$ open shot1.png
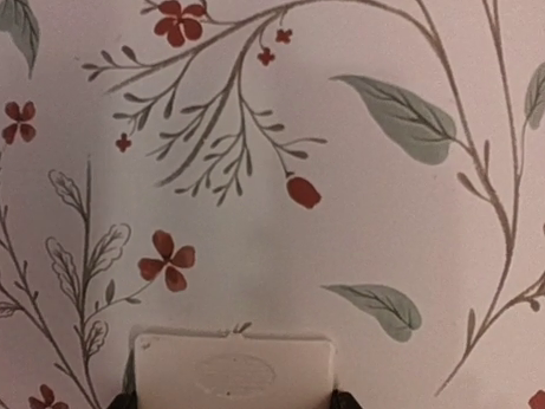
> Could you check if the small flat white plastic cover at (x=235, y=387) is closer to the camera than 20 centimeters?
Yes.
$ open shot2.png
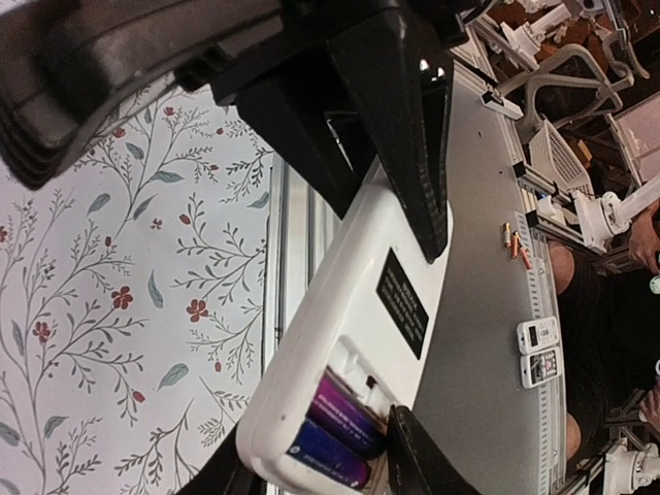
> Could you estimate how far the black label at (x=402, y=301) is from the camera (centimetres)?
Around 9.9 centimeters.
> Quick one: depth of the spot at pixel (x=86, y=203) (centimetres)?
Roughly 24.7 centimeters from the viewpoint.
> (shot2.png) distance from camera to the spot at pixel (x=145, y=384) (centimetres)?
Its depth is about 23.1 centimeters.
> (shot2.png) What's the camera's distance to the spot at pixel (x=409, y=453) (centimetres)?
I'd estimate 6.7 centimeters.
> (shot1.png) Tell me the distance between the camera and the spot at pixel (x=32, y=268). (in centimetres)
About 9.3 centimeters.
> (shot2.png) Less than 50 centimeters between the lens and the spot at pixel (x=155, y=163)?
Yes.
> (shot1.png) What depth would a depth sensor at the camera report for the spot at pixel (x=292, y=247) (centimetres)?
9.2 centimeters, roughly.
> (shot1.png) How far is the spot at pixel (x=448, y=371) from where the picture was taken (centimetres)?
Approximately 9.5 centimeters.
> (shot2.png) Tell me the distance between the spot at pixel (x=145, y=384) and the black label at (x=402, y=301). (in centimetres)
Approximately 22.8 centimeters.
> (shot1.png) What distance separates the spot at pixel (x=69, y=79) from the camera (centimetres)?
Looks like 8.9 centimeters.
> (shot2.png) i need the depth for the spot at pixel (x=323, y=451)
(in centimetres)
Estimated at 6.8 centimeters.
